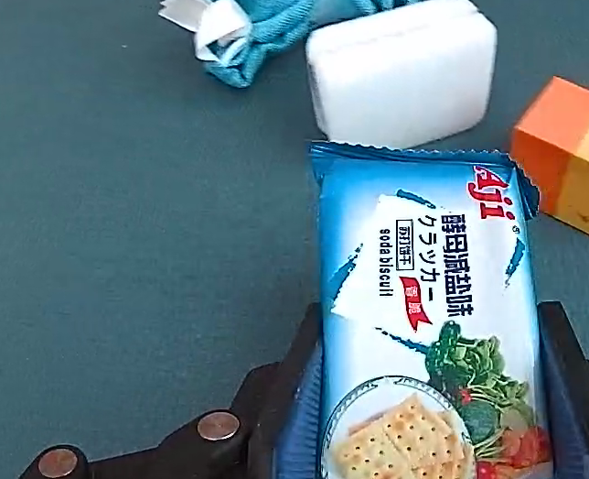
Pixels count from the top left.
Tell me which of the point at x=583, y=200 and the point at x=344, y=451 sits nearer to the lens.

The point at x=344, y=451.

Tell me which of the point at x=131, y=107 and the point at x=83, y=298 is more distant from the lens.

The point at x=131, y=107.

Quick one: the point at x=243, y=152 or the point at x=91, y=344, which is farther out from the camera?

The point at x=243, y=152.

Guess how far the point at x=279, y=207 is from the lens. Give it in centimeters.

19.4 cm.

